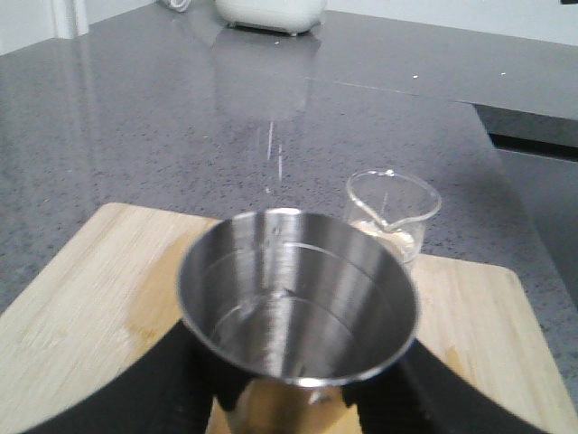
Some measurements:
(1) How far back from the point at <564, 350> is the point at <402, 89> along the optical axis? I need it in centimeters.
Solution: The distance from the camera to the point at <402, 89> minus the distance to the point at <564, 350> comes out to 40.1 cm.
(2) Ranking the point at <470, 99> and the point at <187, 306> by distance from the camera, which comes out farther?
Solution: Comparing how far the point at <470, 99> and the point at <187, 306> are from the camera, the farther is the point at <470, 99>.
(3) What's the distance to the point at <546, 305> from the camera position? I need it in centimeters.
Solution: The point at <546, 305> has a depth from the camera of 29.2 cm.
(4) Tell me whether the point at <358, 167> is closer to the camera than the point at <38, 278>.
Solution: no
(5) Work out how far the point at <564, 350> is from the point at <470, 99>. I need it in centimeters.
Solution: The estimated distance from the point at <470, 99> to the point at <564, 350> is 47.0 cm.
